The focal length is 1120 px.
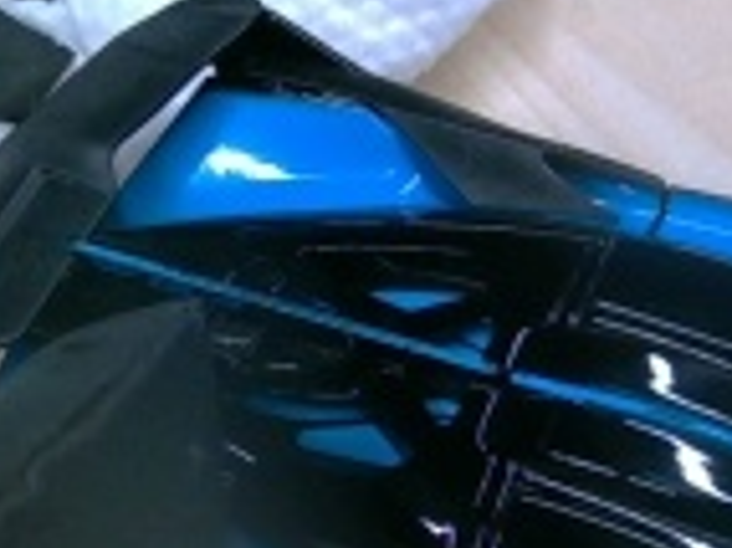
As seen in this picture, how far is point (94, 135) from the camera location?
125 millimetres

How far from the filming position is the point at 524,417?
0.302ft

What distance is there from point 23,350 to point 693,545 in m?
0.07

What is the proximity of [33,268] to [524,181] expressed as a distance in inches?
1.94

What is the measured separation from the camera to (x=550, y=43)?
15.9 cm

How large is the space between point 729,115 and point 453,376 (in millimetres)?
70

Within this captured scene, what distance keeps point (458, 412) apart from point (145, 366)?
0.095 ft

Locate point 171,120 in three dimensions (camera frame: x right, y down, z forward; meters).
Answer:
(-0.020, -0.016, 0.126)

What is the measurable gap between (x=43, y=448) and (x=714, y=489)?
0.159 feet

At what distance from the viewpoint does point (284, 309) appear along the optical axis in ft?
0.35

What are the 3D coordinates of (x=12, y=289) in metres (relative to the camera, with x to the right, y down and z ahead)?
(-0.033, 0.002, 0.119)

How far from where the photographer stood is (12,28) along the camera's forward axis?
0.488 feet

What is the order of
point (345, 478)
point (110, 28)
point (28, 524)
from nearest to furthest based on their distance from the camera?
point (28, 524), point (345, 478), point (110, 28)

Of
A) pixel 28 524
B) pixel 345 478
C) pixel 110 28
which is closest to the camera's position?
pixel 28 524

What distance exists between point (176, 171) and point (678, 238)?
5.3cm

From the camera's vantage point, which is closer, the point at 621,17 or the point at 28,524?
the point at 28,524

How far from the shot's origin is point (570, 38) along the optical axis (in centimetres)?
15.9

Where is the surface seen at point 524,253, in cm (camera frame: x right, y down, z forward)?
(1.5, -0.2, 10.4)

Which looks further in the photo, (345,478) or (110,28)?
(110,28)

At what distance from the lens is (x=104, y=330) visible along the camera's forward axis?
0.269 ft

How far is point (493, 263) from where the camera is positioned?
0.10 metres

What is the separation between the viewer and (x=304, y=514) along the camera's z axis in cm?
9.8
